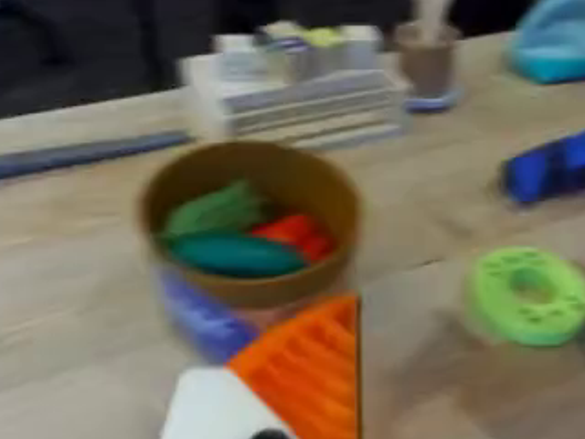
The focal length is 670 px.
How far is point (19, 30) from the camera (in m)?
2.513
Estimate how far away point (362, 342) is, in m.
0.472
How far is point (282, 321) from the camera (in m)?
0.399
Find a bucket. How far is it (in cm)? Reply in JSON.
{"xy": [222, 308], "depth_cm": 38.8}
